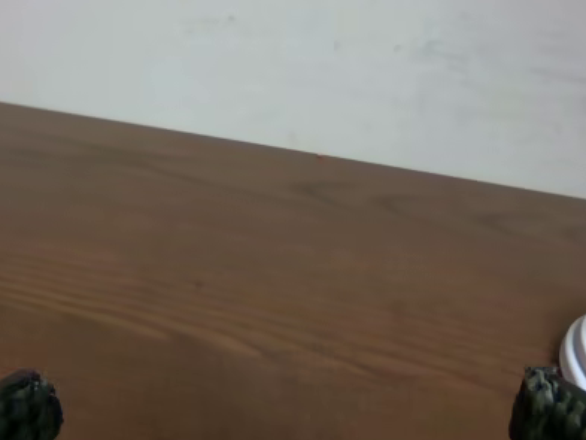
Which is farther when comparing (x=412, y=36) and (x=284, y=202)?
(x=412, y=36)

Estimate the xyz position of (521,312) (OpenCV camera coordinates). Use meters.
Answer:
(0.186, 0.075, 0.392)

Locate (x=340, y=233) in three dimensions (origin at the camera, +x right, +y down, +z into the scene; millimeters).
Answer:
(45, 13, 461)

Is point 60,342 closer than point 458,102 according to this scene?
Yes

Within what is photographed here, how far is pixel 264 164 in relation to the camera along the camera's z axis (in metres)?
0.571

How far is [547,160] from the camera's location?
0.591 metres

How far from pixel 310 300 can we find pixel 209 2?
36.5cm

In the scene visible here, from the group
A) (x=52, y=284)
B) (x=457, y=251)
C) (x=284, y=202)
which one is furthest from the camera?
(x=284, y=202)

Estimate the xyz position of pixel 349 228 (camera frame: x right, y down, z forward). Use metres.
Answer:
(0.055, 0.009, 0.472)

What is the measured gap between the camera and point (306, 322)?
34.9cm

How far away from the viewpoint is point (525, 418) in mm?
93

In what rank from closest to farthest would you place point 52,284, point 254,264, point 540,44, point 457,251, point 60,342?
1. point 60,342
2. point 52,284
3. point 254,264
4. point 457,251
5. point 540,44

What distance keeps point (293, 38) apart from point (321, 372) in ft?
1.273

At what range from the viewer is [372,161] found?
2.016 ft

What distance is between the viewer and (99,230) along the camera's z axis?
0.414 meters

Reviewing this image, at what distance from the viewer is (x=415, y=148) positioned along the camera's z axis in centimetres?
60.0

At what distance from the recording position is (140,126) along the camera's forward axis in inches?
24.37

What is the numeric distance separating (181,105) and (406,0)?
28.7 centimetres

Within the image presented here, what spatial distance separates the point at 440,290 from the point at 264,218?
0.570 feet

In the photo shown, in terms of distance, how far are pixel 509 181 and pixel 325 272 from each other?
1.085 feet

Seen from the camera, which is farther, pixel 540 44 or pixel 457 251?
pixel 540 44

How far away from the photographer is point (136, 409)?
0.270 meters

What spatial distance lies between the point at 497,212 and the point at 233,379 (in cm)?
37.6
